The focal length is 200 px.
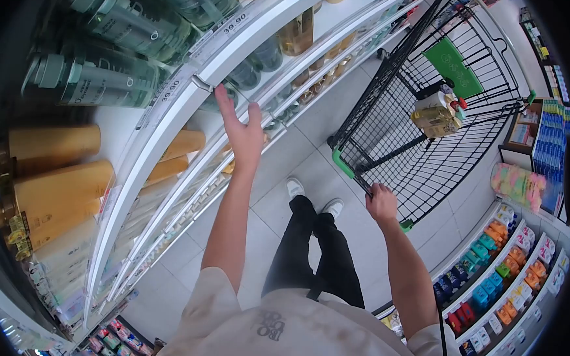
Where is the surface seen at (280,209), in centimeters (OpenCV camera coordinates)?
(-3.0, 21.6, 138.3)

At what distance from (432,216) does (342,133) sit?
124.6 centimetres

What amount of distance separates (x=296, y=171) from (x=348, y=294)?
0.892m

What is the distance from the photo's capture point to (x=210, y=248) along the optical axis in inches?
13.06

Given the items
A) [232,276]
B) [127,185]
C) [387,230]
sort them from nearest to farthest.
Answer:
1. [127,185]
2. [232,276]
3. [387,230]

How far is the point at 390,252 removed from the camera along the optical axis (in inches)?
15.15

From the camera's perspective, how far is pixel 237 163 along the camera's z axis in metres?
0.351

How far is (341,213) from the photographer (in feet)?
4.247

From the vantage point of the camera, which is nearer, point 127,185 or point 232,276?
point 127,185

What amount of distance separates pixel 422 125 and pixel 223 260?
0.938 meters

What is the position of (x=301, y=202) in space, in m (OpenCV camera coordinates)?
(0.105, 0.156, 1.266)

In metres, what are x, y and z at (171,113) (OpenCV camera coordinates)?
(-0.147, -0.085, 0.221)

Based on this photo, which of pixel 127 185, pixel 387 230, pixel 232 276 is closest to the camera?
pixel 127 185

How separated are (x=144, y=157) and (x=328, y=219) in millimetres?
1132

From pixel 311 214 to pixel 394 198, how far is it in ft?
2.383

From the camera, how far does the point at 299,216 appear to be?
113.6cm

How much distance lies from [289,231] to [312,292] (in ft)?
1.557

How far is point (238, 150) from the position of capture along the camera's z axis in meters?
0.341

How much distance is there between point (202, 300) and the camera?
248 millimetres

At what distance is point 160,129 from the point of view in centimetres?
22.7

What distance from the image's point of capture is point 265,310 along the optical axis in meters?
0.242

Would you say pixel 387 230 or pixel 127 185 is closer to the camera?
pixel 127 185
